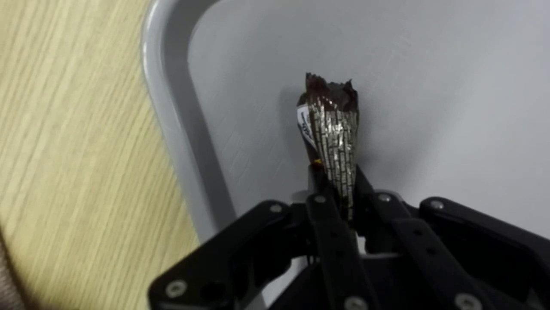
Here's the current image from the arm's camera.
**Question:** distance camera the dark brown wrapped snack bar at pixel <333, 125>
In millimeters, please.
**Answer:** 139 millimeters or so.

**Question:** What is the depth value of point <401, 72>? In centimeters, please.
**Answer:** Close to 17.5 centimeters.

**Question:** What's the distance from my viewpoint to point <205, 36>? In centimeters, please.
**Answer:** It's about 17.2 centimeters away.

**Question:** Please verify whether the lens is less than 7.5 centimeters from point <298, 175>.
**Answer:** no

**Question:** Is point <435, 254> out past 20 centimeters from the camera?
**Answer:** no

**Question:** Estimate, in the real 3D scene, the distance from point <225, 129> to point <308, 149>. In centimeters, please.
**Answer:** It's about 5.0 centimeters.

